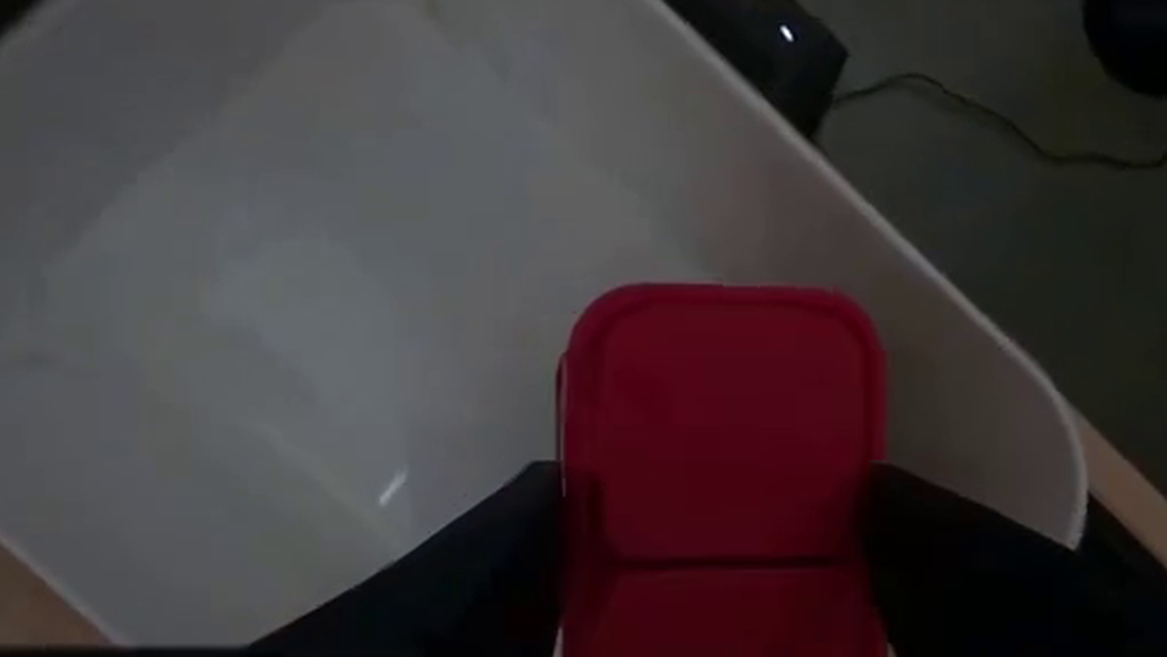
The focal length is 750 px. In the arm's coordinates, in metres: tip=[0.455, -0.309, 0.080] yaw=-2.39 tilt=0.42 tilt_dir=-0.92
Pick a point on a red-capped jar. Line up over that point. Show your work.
Red-capped jar: pixel (724, 509)
Going straight down, the gripper lands at: (727, 490)
Gap right in the image ≈ -0.001 m
Gap up in the image ≈ -0.003 m
Image right, in the arm's axes = (cos(yaw), sin(yaw)) = (cos(-2.39), sin(-2.39)) = (-0.731, -0.683)
Image up, in the arm's axes = (-sin(yaw), cos(yaw)) = (0.683, -0.731)
Move = gap right * image right + gap up * image up = -0.001 * (-0.731, -0.683) + (-0.003) * (0.683, -0.731) = (-0.001, 0.003) m
New position = tip + move = (0.455, -0.309) + (-0.001, 0.003) = (0.454, -0.306) m
Distance to move = sqrt((-0.001)^2 + 0.003^2) = 0.003 m
Lined up to begin with (within 0.02 m)? 0.003 < 0.02, so yes
